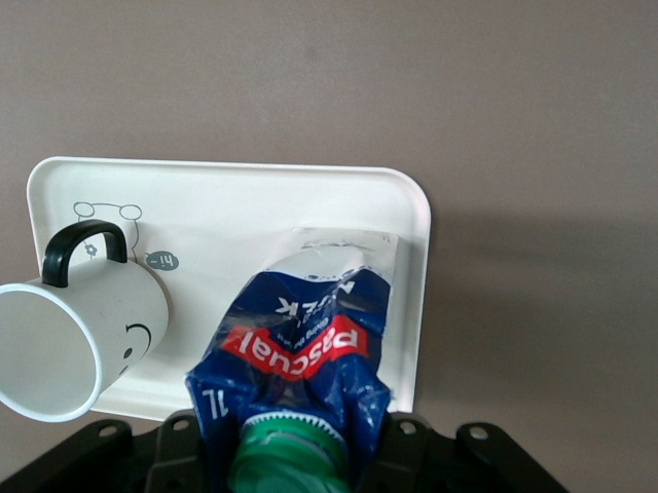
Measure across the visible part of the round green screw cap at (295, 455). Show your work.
Real span ≈ 2.8 cm
Edges: (235, 455), (345, 455)
Span in the image = 345 − 235 = 110 px
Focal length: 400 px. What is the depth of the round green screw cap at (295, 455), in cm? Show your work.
Distance = focal length × real span / span in the image = 400 × 2.8 / 110 = 10.2 cm
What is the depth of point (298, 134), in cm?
27.3
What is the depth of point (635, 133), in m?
0.24
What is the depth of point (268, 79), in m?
0.27
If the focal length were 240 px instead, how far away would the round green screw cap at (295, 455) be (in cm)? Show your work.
Distance = focal length × real span / span in the image = 240 × 2.8 / 110 = 6.1 cm
